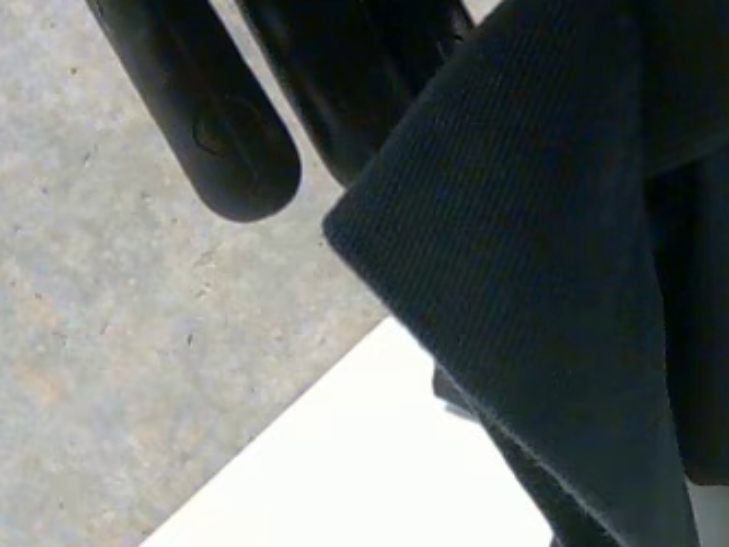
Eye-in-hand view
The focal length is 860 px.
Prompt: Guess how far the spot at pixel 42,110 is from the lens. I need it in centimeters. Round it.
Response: 68

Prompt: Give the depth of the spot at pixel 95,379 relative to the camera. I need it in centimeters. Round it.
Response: 72

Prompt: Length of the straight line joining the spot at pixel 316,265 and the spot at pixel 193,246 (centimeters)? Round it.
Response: 10

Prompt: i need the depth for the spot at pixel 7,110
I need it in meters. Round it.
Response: 0.67

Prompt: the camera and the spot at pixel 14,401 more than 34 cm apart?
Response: Yes.

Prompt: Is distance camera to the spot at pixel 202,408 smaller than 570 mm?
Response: No.

